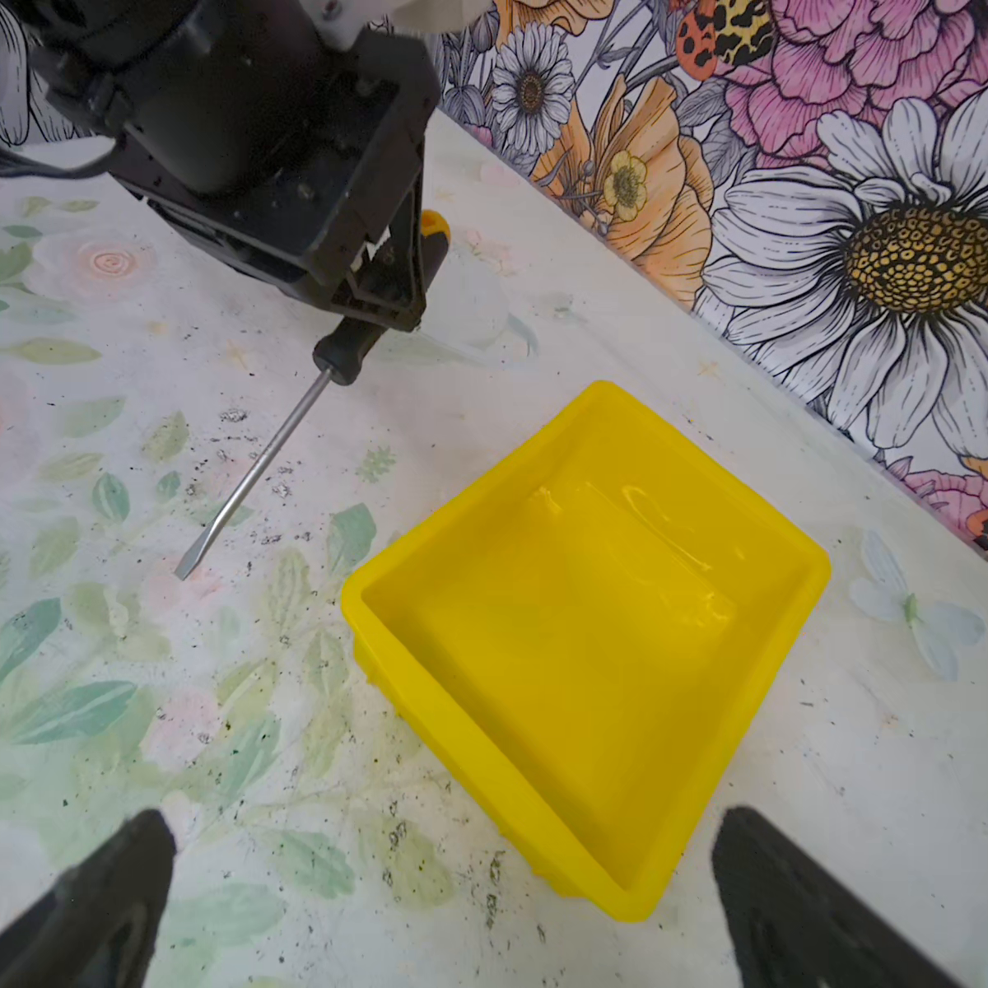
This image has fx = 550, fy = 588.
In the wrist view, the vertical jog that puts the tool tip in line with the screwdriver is 0.043 m up.
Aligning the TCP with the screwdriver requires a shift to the left.
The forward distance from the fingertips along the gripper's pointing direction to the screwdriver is 0.178 m.
